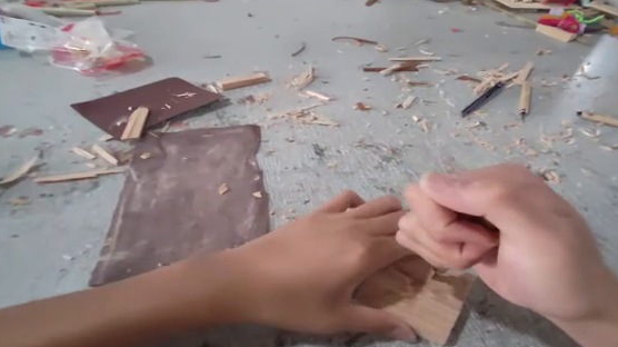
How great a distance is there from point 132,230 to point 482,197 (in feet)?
0.97

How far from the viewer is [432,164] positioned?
1.240ft

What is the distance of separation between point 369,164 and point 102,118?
32.5cm

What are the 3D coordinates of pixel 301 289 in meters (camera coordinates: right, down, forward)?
(-0.003, 0.088, 0.212)

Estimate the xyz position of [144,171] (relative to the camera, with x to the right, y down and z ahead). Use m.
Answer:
(-0.159, -0.003, 0.387)

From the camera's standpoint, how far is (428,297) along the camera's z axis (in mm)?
249

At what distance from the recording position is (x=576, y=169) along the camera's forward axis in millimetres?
362

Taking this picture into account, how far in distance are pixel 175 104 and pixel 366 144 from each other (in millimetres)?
250

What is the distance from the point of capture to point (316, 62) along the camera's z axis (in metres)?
0.57

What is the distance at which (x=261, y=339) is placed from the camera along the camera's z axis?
0.25 metres

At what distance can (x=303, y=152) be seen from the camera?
0.40m

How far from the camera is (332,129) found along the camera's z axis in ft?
1.42

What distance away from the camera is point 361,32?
66.2 centimetres

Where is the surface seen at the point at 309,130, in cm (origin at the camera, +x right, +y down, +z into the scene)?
(0.3, -6.9, 43.2)

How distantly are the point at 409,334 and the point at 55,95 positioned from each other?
55.0cm

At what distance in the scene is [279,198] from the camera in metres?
0.35
